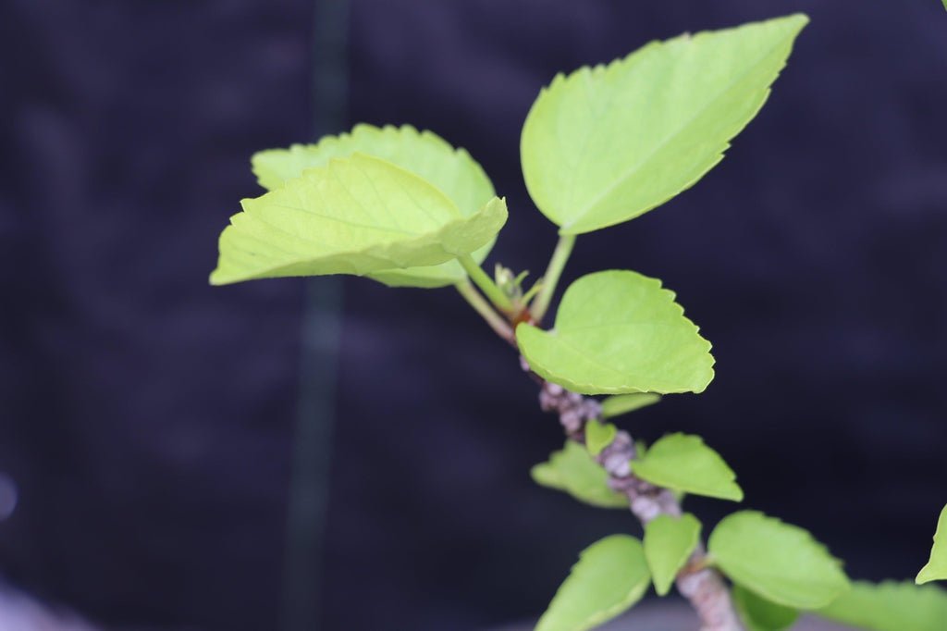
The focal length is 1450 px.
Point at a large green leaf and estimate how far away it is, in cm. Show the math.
Position in the image: (350, 225)
Opposite edges: (222, 236), (506, 210)
Apparent size = √((506 - 222)² + (236 - 210)²) = 285 px
Real size ≈ 4.7 cm
Depth = focal length × real size / apparent size = 1450 × 4.7 / 285 = 23.9 cm
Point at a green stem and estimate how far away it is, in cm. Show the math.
Position in the image: (552, 276)
Opposite edges: (534, 319), (569, 234)
Apparent size = √((569 - 534)² + (319 - 234)²) = 92 px
Real size ≈ 1.8 cm
Depth = focal length × real size / apparent size = 1450 × 1.8 / 92 = 28.4 cm
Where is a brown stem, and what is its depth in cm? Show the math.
Position in the image: (645, 504)
Opposite edges: (524, 362), (737, 629)
Apparent size = √((737 - 524)² + (629 - 362)²) = 342 px
Real size ≈ 7.1 cm
Depth = focal length × real size / apparent size = 1450 × 7.1 / 342 = 30.1 cm
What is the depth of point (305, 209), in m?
0.238
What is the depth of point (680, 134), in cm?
27.2
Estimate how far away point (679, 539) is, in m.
0.288
